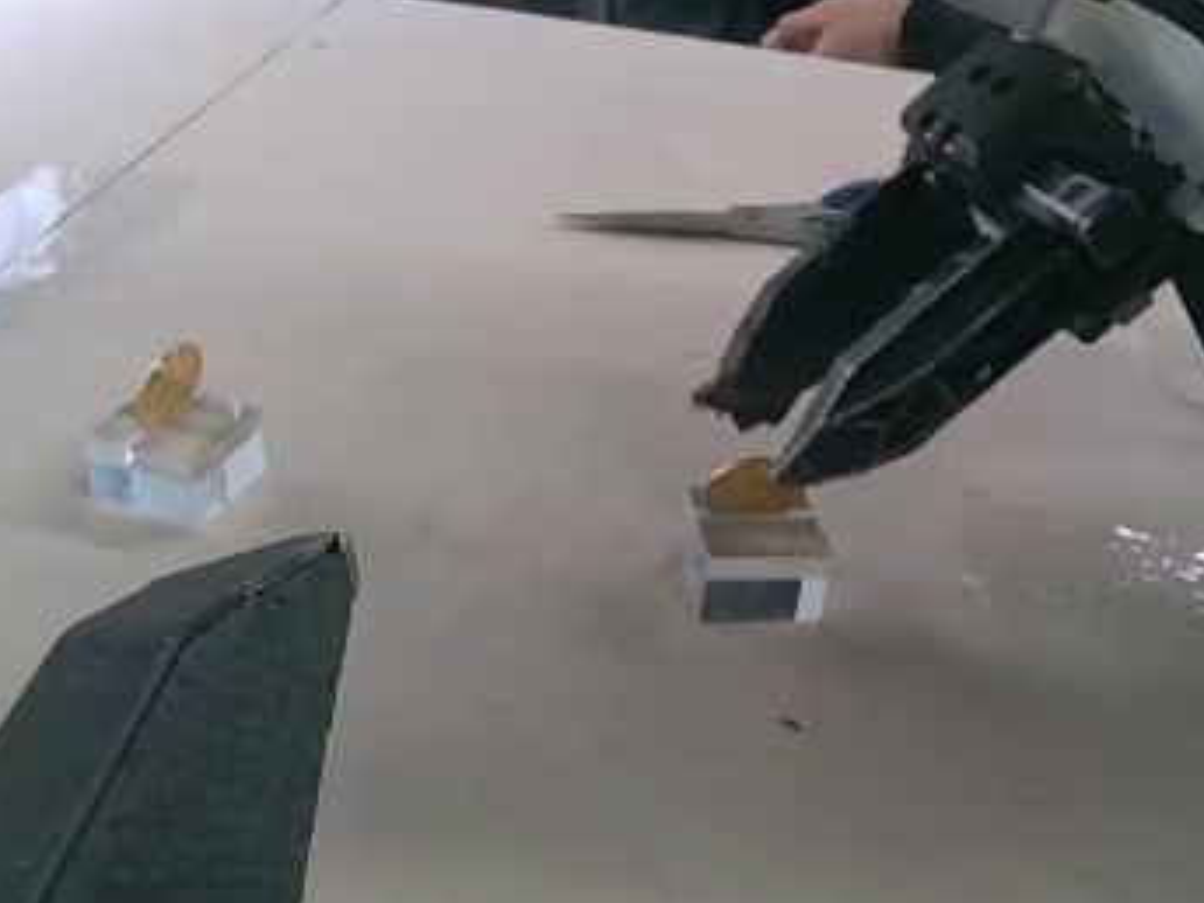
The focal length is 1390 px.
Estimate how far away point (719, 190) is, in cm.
52.2
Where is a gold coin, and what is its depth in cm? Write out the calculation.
Position in the image: (169, 390)
Edge pixels: (140, 425), (197, 354)
Size in the image = √((197 - 140)² + (425 - 354)²) = 91 px
Actual size ≈ 2.1 cm
Distance = focal length × actual size / size in the image = 1390 × 2.1 / 91 = 32.1 cm
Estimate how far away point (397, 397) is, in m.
0.372
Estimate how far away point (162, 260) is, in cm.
42.8
